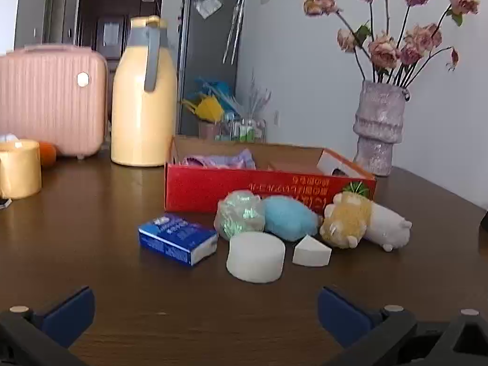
The nearer to the camera, of the white round sponge at 257,255 and the red box at 192,186, is the white round sponge.
The physical width of the white round sponge at 257,255 comes out to 0.056 metres.
The red box at 192,186 lies at a distance from the white round sponge at 257,255 of about 0.175 metres.
